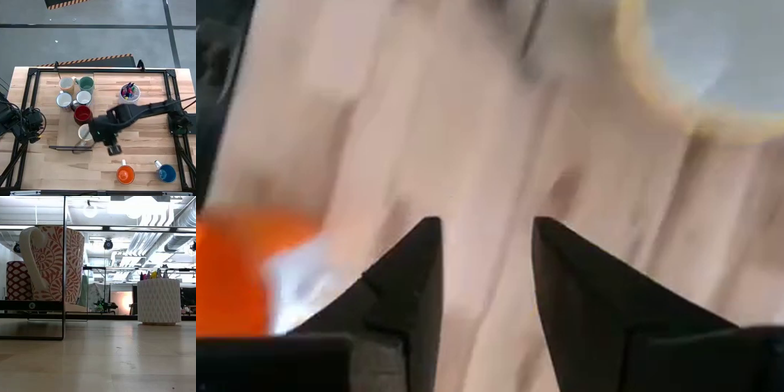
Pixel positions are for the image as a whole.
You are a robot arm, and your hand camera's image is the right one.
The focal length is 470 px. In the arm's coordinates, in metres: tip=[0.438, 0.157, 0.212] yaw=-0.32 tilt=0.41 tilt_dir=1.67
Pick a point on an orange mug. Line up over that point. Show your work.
Orange mug: at (212, 275)
Going straight down, the gripper lands at: (517, 188)
Offset right in the image ≈ -0.165 m
Offset up in the image ≈ -0.044 m
Image right, in the arm's axes = (cos(yaw), sin(yaw)) = (cos(-0.32), sin(-0.32)) = (0.949, -0.315)
Image up, in the arm's axes = (-sin(yaw), cos(yaw)) = (0.315, 0.949)
Move = offset right × image right + offset up × image up = -0.165 × (0.949, -0.315) + (-0.044) × (0.315, 0.949) = (-0.170, 0.010) m
Goal = tip + move = (0.438, 0.157) + (-0.170, 0.010) = (0.268, 0.167) m
Length of the move = √((-0.170)² + 0.010²) = 0.170 m
Lined up before the move (within 0.02 m)? 0.170 ≥ 0.02, so no
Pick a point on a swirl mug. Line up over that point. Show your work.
Swirl mug: at (757, 18)
Going straight down, the gripper lands at: (517, 188)
Offset right in the image ≈ 0.085 m
Offset up in the image ≈ 0.067 m
Image right, in the arm's axes = (cos(yaw), sin(yaw)) = (cos(-0.32), sin(-0.32)) = (0.949, -0.315)
Image up, in the arm's axes = (-sin(yaw), cos(yaw)) = (0.315, 0.949)
Move = offset right × image right + offset up × image up = 0.085 × (0.949, -0.315) + 0.067 × (0.315, 0.949) = (0.102, 0.037) m
Goal = tip + move = (0.438, 0.157) + (0.102, 0.037) = (0.540, 0.194) m
Length of the move = √(0.102² + 0.037²) = 0.109 m
Lined up before the move (within 0.02 m)? 0.109 ≥ 0.02, so no
